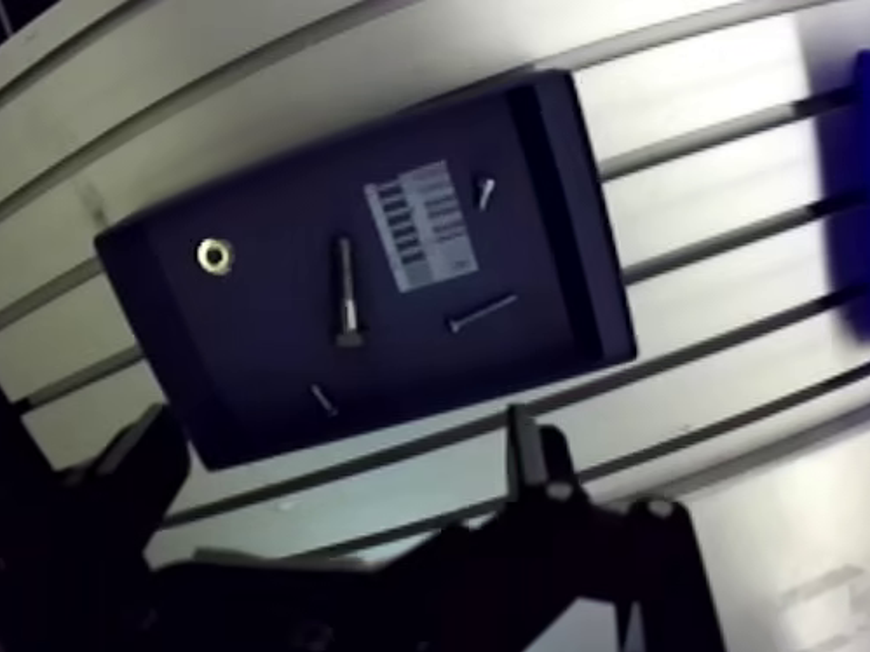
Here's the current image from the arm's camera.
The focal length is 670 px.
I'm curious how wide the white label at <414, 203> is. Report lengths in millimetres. 35 millimetres.
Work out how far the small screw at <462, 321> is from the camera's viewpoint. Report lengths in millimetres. 294 millimetres.
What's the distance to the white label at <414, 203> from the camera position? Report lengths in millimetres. 276 millimetres.
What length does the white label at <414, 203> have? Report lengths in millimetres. 49 millimetres.
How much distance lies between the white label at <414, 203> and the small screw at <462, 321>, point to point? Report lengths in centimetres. 5.6 centimetres.
